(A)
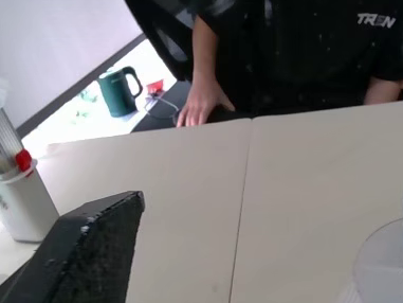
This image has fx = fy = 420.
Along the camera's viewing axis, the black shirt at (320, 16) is 34.5 inches out.
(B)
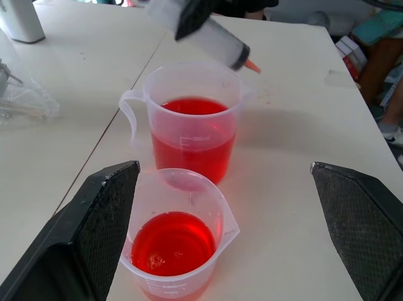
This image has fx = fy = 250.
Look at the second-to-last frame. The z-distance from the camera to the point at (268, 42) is 36.5 inches.
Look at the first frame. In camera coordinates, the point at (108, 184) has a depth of 24.0 inches.
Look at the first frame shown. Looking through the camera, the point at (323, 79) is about 36.0 inches away.
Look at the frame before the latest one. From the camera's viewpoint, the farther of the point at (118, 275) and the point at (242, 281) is the point at (242, 281).
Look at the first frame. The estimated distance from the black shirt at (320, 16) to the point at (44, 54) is 28.0 inches.
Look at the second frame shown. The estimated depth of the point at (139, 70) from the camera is 17.3 inches.
